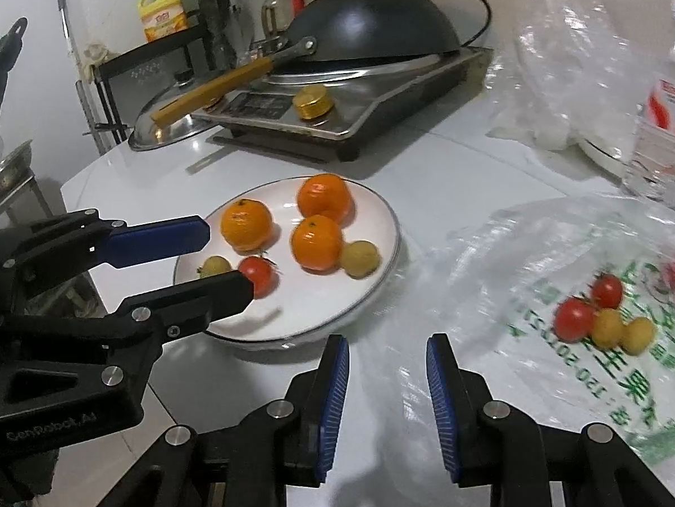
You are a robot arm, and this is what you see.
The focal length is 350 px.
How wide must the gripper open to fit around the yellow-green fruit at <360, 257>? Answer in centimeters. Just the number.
2.9
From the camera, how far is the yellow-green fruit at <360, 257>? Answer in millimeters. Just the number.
238
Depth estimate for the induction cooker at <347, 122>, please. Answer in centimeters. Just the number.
31.3
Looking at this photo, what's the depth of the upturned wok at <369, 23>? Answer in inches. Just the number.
15.8
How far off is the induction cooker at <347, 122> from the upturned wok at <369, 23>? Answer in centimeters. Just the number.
21.3
